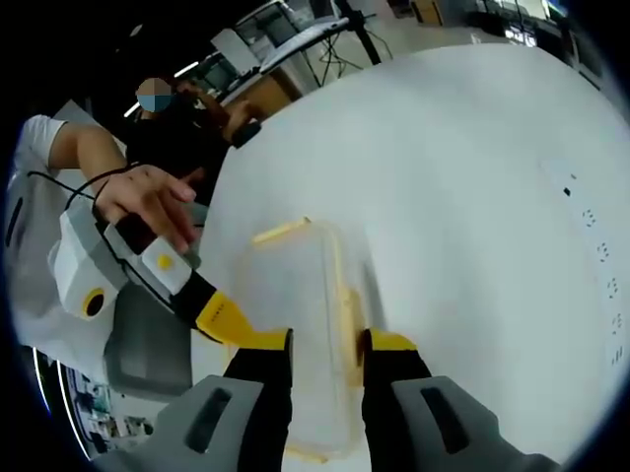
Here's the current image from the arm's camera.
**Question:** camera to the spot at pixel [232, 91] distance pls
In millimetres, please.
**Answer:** 1477

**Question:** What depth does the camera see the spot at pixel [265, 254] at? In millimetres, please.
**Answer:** 270

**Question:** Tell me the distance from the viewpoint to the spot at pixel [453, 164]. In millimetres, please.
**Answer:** 188

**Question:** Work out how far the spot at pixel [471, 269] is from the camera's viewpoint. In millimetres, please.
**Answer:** 141

